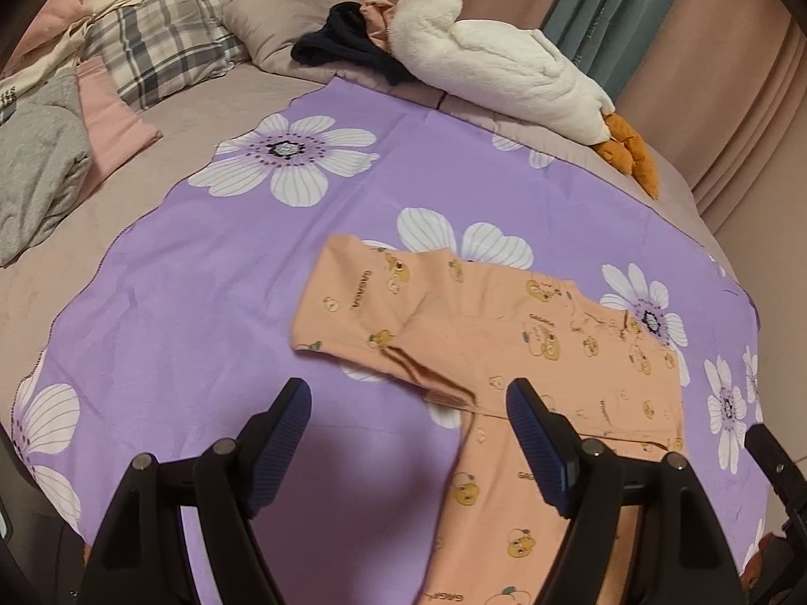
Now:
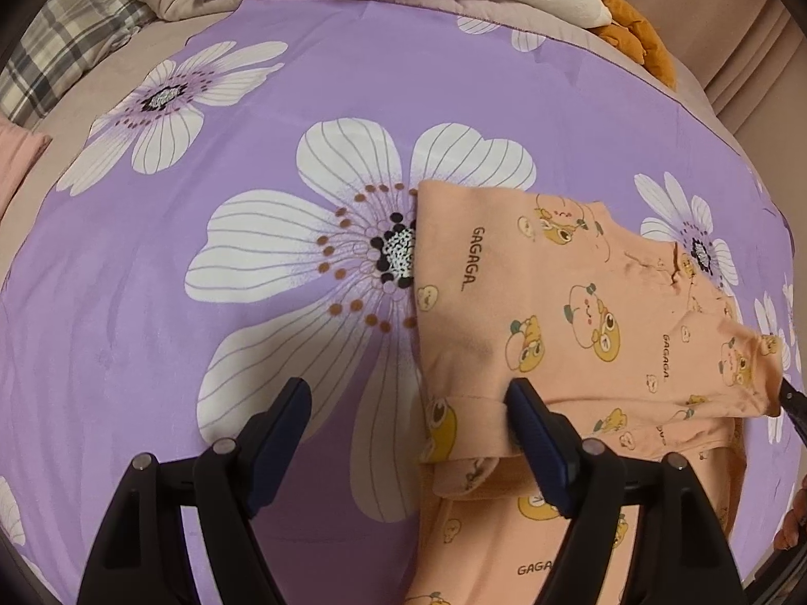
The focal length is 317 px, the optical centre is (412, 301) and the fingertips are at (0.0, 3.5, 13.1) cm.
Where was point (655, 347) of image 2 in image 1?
[604, 381]
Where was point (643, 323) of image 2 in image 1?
[595, 359]
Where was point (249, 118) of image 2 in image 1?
[364, 193]
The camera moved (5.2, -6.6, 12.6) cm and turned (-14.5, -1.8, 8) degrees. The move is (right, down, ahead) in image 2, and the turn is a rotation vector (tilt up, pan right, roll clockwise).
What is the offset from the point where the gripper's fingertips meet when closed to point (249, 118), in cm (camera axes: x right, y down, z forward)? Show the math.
Match in image 1: (364, 193)
Lens distortion: too large to triangulate
Depth by eye: about 18.5 cm
Right of the camera: about -12.3 cm
Down from the camera: about -13.8 cm
From the fingertips = (right, down, depth) - fingertips = (-12.3, -13.8, 18.5) - (0.0, 3.5, 13.1) = (-12.3, -17.3, 5.4) cm
Is that point where the fingertips would close? no
